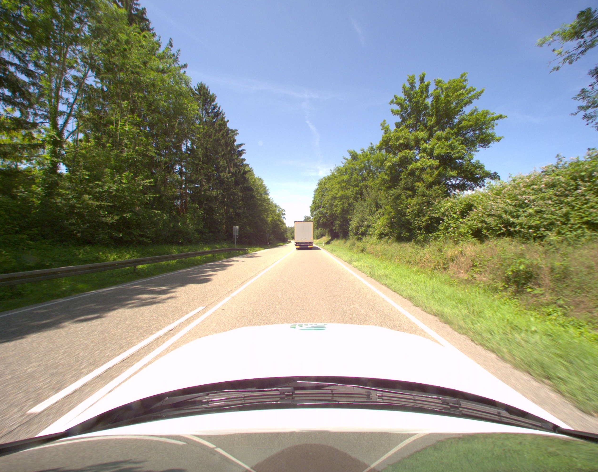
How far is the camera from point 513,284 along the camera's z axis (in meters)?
6.41

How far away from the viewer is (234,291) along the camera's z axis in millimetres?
6811

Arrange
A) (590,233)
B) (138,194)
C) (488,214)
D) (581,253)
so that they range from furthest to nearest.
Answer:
1. (138,194)
2. (488,214)
3. (590,233)
4. (581,253)

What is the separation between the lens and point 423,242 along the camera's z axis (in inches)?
549

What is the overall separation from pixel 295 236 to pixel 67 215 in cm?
2172

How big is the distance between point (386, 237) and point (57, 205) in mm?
22353

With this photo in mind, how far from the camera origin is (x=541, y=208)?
7.45 metres

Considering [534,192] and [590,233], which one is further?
[534,192]

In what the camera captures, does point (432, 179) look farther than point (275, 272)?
Yes

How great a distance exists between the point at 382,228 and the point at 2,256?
22.7m

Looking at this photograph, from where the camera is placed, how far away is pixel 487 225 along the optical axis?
30.2ft

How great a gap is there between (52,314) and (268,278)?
5.72 m

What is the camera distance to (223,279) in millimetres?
8845

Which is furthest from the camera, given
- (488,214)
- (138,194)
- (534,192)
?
(138,194)

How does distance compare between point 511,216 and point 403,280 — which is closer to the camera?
point 403,280

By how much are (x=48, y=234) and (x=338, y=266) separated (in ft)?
47.0

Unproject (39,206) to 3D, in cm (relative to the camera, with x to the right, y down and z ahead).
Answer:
(-1322, -149, 1211)

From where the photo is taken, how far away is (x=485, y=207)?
31.7 feet

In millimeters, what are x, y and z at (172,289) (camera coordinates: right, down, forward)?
(-3953, 1671, 7331)

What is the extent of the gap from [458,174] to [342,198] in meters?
24.0

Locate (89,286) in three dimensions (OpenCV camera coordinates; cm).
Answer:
(-681, 163, 769)

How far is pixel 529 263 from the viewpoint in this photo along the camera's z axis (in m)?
5.77

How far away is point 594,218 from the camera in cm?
591
